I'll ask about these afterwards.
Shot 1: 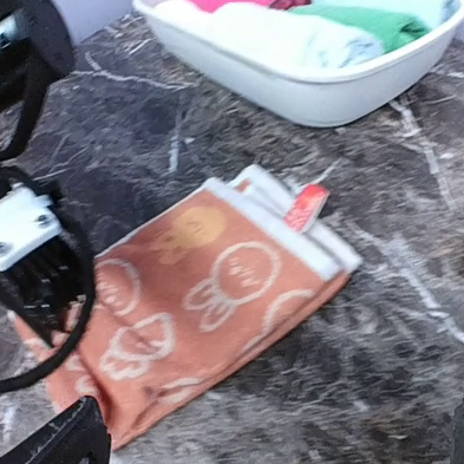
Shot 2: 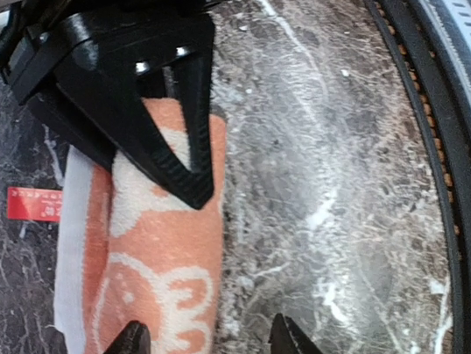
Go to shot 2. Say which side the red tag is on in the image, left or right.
Left.
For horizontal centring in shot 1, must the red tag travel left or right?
Left.
